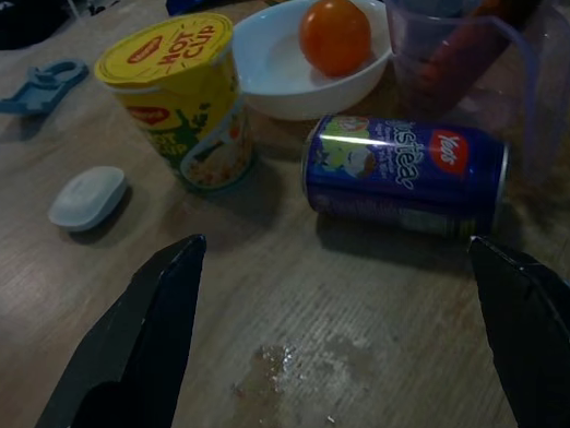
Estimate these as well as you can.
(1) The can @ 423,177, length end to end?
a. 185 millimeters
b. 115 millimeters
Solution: b
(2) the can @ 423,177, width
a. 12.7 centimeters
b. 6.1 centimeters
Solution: b
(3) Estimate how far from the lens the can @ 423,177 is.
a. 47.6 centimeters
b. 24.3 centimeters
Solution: b
